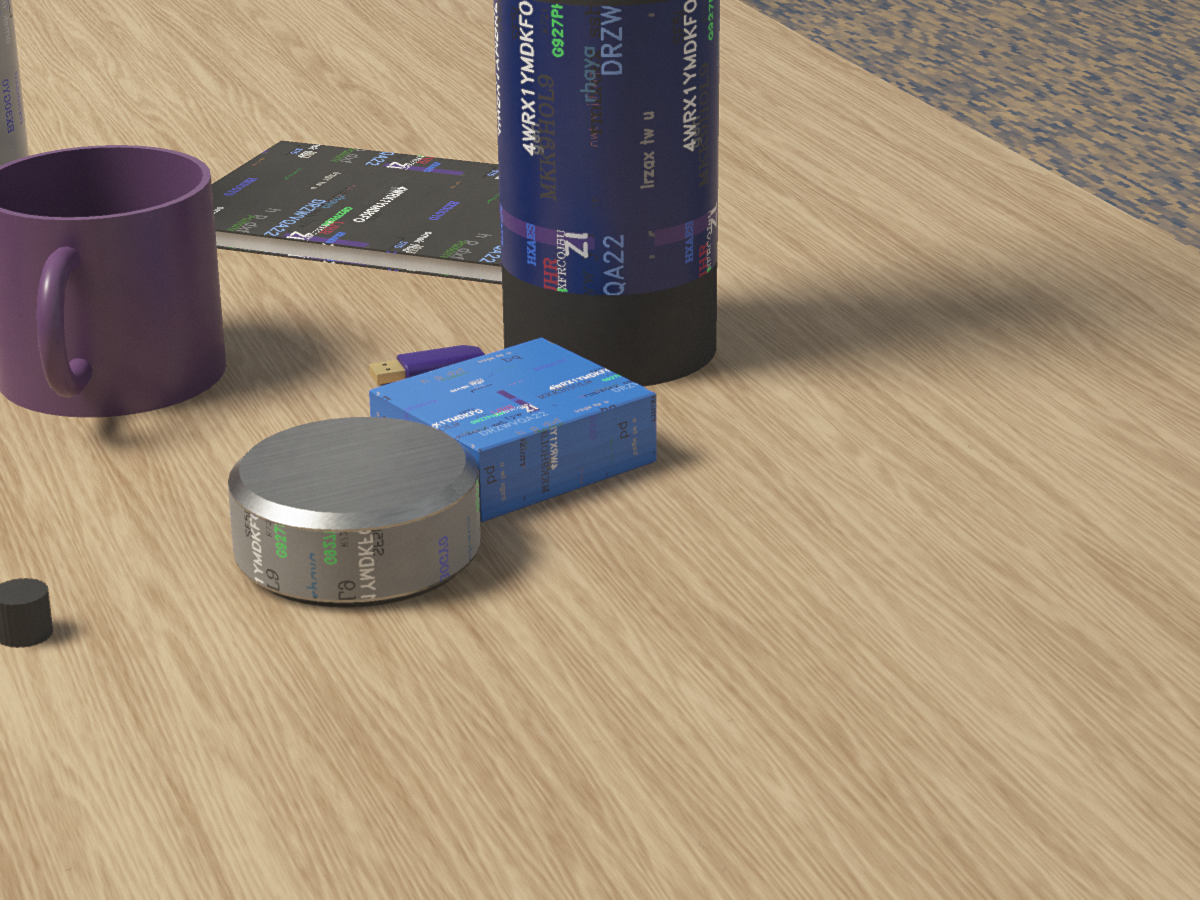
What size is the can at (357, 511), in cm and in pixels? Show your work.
Actual size ≈ 8.3 cm
Edges: (230, 517), (479, 506)
Apparent size = √((479 − 230)² + (517 − 506)²) = 249 px
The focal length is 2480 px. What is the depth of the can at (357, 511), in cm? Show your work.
Depth = focal length × actual size / apparent size = 2480 × 8.3 / 249 = 82.7 cm
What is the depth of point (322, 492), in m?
0.823
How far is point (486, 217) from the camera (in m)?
1.145
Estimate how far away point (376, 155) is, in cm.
123.0
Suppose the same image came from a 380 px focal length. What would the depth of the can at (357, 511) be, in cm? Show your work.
Depth = focal length × actual size / apparent size = 380 × 8.3 / 249 = 12.7 cm
